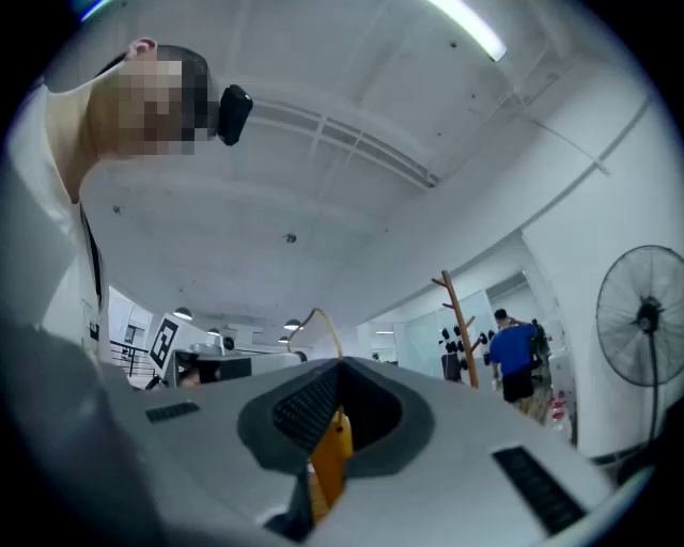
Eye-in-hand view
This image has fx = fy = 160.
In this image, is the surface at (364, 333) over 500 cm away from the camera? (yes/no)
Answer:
No
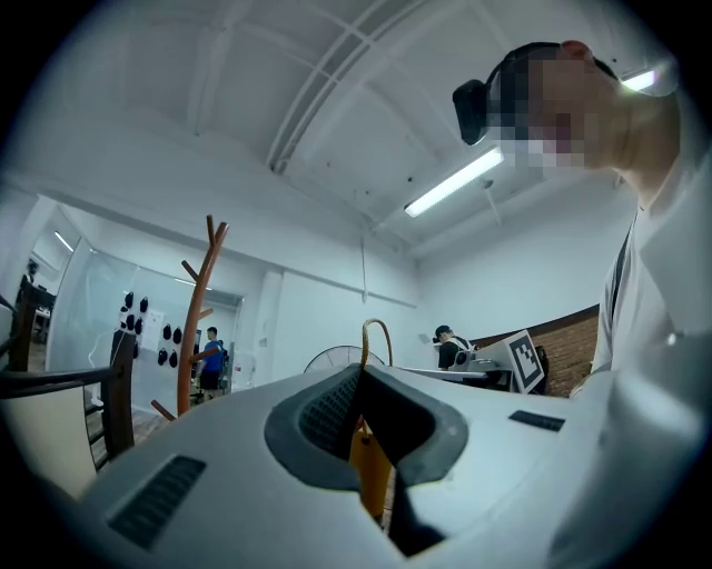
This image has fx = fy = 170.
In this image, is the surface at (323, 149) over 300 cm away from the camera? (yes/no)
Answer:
No
